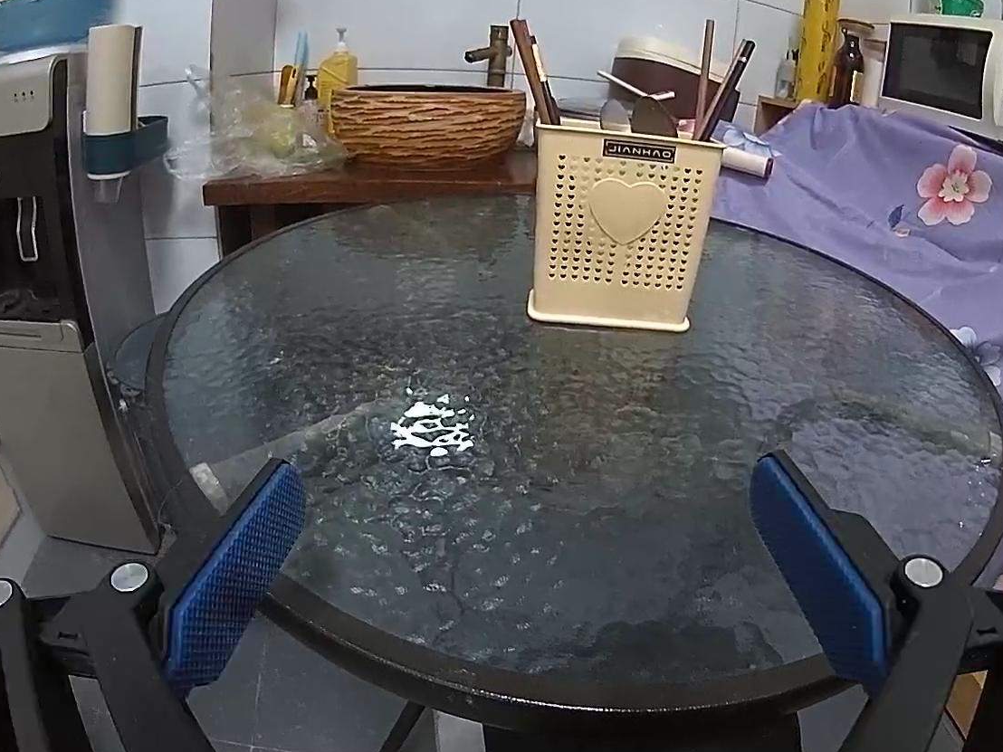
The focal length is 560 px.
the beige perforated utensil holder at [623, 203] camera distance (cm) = 40.3
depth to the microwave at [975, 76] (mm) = 754
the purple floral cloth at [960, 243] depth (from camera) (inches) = 27.9
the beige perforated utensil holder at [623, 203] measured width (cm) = 13.1
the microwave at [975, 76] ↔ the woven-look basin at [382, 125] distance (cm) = 113.5
